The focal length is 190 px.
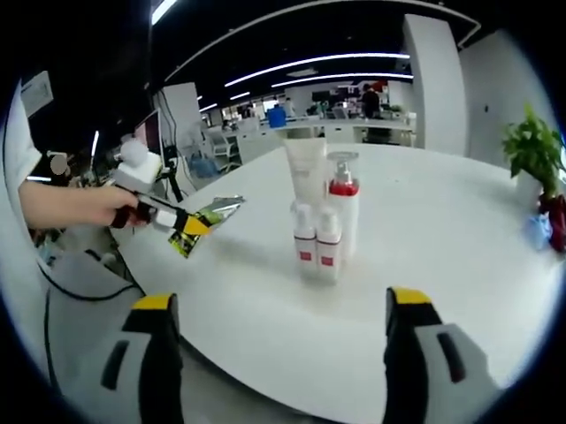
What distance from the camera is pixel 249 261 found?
0.32m

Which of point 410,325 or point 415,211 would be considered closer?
point 410,325

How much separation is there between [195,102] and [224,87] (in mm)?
1225

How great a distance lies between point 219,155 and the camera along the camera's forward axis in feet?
11.37

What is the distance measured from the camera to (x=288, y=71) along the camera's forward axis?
435.0 cm

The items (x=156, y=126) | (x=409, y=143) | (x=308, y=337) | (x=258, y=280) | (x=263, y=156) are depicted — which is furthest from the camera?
(x=409, y=143)

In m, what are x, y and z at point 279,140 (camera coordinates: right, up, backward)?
(-0.021, 1.091, -2.722)

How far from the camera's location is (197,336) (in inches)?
7.57

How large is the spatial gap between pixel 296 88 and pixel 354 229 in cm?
585.7

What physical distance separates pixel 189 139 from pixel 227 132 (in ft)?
4.24

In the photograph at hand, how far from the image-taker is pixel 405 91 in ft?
11.36

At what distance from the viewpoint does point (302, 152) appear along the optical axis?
0.768ft

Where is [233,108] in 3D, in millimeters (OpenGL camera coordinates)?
(-1443, 3130, -4916)

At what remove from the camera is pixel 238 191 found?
2.038 feet

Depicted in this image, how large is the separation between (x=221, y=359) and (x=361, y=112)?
4557mm

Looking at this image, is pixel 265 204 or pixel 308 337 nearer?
pixel 308 337

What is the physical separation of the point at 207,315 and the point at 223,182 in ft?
1.97

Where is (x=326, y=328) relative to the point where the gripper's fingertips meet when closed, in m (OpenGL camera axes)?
(0.044, -0.087, -0.059)

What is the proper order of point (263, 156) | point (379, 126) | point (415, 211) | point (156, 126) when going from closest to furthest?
point (415, 211), point (156, 126), point (263, 156), point (379, 126)

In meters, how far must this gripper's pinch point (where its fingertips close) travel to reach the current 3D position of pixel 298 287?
0.14

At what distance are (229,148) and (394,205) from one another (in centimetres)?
336.4

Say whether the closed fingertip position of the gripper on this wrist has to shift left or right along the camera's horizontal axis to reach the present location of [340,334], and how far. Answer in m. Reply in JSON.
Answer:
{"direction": "right", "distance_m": 0.059}

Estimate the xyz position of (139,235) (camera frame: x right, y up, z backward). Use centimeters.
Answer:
(-45.8, -8.0, -46.6)

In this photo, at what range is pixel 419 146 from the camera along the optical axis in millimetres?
2024

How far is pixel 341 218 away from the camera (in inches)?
9.38

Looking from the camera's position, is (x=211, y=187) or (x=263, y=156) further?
(x=263, y=156)

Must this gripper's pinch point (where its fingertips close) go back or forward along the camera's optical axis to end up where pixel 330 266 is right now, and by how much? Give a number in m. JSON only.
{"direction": "forward", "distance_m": 0.095}
